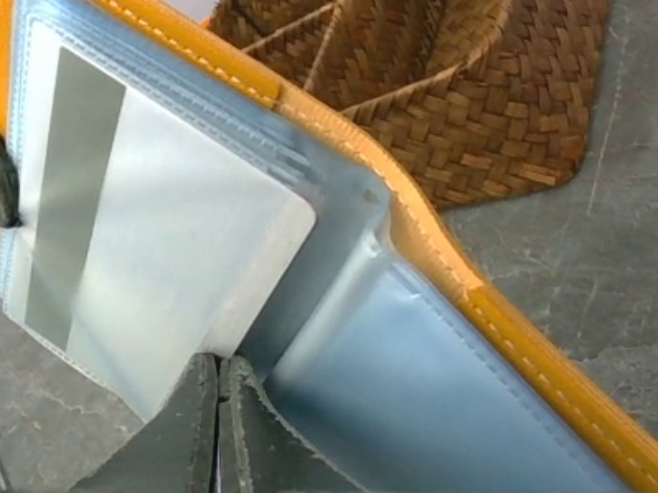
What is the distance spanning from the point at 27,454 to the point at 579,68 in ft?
1.44

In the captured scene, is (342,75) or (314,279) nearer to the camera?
(314,279)

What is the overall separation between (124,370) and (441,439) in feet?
0.24

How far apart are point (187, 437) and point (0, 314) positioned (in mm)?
695

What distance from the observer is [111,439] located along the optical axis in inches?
17.47

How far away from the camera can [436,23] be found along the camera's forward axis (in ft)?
1.53

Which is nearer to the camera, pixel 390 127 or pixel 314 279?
pixel 314 279

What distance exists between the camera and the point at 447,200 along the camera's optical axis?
36.2cm

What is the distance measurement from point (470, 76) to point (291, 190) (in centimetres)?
20.1

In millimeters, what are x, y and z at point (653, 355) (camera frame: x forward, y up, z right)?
(264, -38, 111)

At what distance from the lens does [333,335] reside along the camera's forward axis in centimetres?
11.5

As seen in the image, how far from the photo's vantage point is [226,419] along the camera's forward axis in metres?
0.10

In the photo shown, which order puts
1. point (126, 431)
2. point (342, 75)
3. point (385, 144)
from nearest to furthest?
point (385, 144) < point (342, 75) < point (126, 431)

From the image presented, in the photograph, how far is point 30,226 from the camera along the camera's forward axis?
14.7 centimetres

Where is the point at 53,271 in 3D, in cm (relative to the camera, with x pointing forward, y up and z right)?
(15.0, -0.5, -6.1)

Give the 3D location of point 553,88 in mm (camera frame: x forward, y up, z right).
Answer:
(319, 66, 92)

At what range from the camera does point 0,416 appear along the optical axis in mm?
567

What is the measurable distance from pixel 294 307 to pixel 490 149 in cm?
22.5

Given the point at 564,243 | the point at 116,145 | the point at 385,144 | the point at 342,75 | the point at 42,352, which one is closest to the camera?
the point at 116,145

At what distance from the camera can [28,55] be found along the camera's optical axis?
12.6cm

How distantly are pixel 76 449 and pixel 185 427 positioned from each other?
16.27 inches

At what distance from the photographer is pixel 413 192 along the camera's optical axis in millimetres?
107

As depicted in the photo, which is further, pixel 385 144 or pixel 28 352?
pixel 28 352
